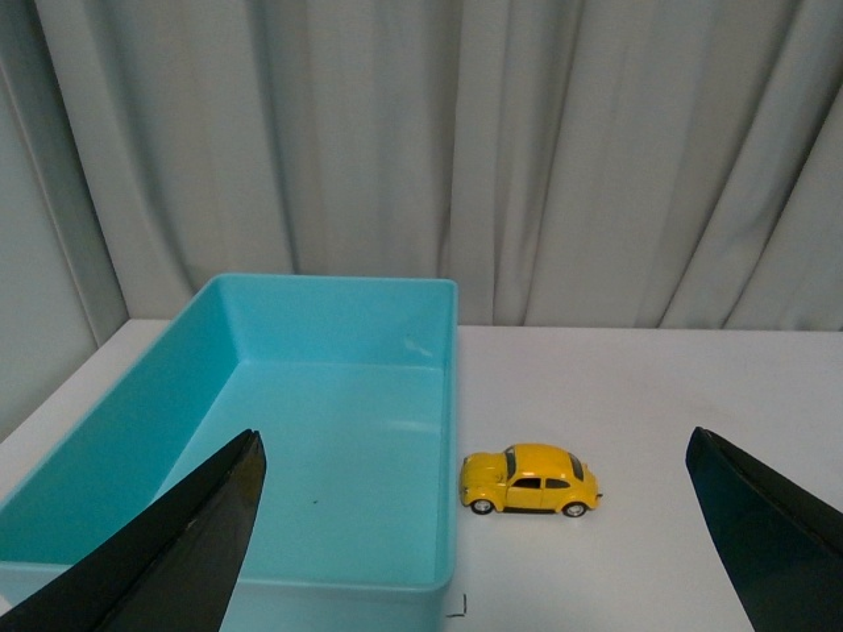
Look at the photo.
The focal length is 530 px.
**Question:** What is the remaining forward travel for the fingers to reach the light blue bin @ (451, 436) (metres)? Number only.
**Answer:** 0.174

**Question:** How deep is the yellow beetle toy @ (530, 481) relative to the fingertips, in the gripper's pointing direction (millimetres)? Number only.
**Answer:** 194

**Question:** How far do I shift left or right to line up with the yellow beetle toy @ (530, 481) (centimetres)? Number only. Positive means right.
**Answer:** 7.0

